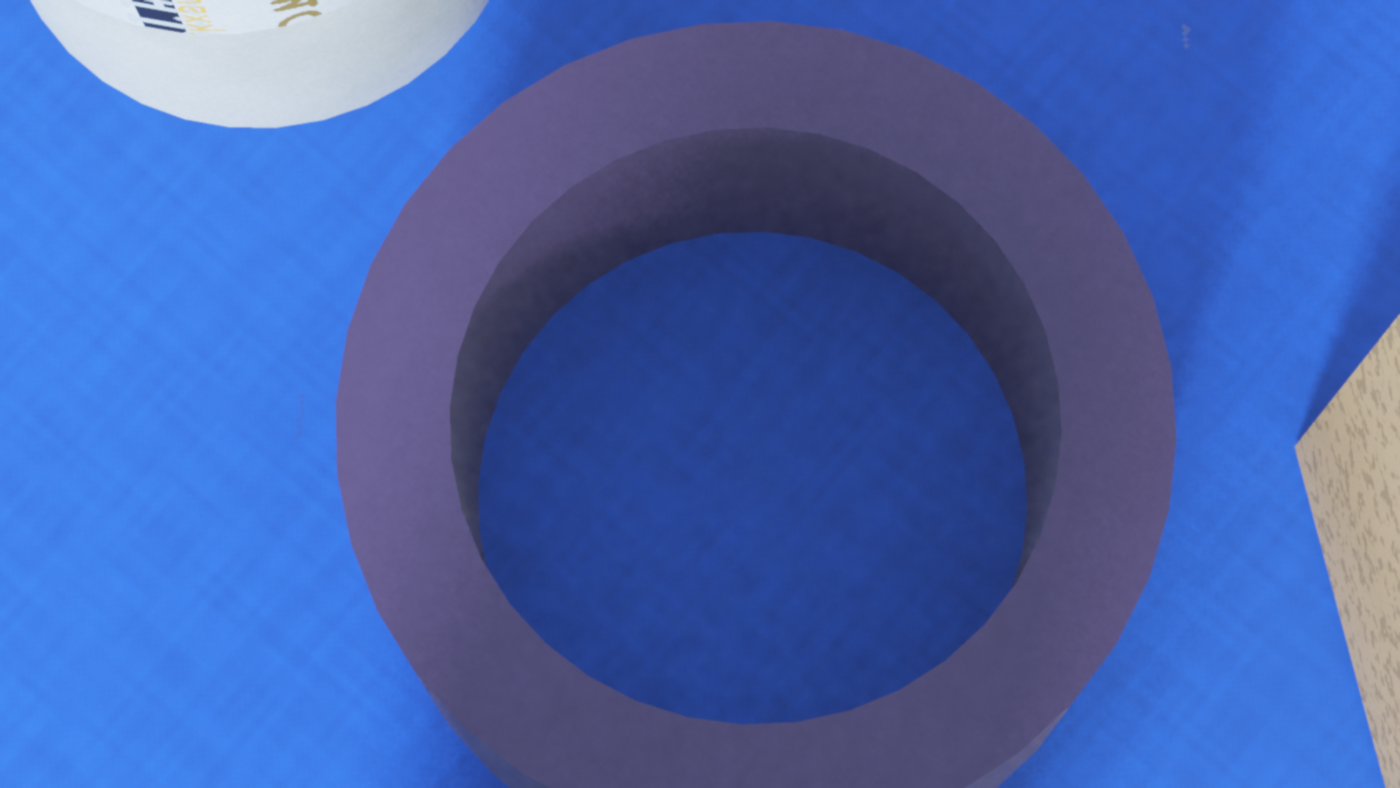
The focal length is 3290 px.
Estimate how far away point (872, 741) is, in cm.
39.9
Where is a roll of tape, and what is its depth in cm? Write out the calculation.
Pixel: (785, 168)
Opposite edges: (336, 404), (1173, 404)
Apparent span = 1173 - 336 = 837 px
Actual span ~ 10.4 cm
Depth = focal length * actual span / apparent span = 3290 * 10.4 / 837 = 40.9 cm
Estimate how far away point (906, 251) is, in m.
0.45
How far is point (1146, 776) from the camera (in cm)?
44.6
